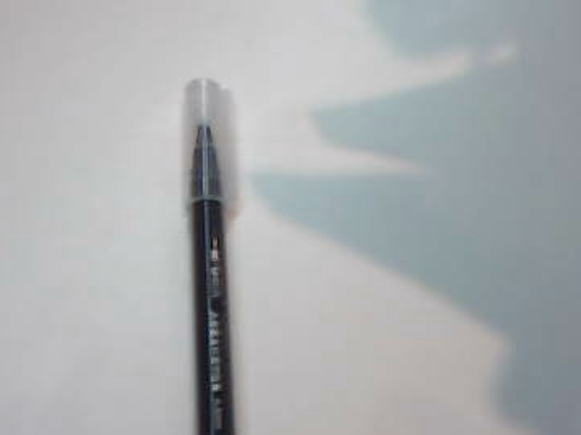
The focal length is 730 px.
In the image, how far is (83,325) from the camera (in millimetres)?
162

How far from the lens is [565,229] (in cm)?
18.3

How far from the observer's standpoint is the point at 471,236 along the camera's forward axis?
0.180 meters

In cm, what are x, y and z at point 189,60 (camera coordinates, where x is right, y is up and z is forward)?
(-2.8, 4.3, 20.2)

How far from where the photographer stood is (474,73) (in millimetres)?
206

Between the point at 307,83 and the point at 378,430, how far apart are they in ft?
0.309

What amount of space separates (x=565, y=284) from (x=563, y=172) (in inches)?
1.28

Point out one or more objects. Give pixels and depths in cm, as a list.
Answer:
- pen (208,343): 15.8 cm

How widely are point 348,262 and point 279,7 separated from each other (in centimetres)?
8.4

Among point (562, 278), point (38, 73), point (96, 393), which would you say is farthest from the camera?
point (38, 73)

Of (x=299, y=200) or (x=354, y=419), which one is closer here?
(x=354, y=419)

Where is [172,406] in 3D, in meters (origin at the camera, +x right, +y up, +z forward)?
(-0.025, -0.039, 0.155)

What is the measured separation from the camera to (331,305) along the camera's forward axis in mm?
169

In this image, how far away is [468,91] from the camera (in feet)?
0.667

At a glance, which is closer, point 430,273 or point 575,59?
point 430,273

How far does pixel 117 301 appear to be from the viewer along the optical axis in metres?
0.165

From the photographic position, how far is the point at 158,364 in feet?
0.521

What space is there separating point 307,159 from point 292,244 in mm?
25
